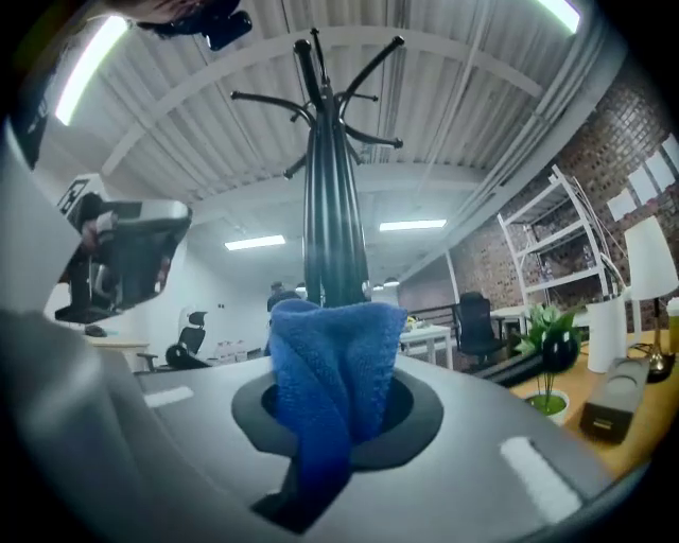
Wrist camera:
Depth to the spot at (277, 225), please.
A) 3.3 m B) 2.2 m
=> A
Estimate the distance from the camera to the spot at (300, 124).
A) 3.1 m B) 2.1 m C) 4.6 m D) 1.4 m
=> D
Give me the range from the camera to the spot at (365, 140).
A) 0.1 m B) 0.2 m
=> B
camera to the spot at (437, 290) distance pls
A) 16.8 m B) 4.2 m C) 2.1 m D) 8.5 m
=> B
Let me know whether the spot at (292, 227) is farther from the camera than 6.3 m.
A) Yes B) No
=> B
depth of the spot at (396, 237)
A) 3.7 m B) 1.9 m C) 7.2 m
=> A
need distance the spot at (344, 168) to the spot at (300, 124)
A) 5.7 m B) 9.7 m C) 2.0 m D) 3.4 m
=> C
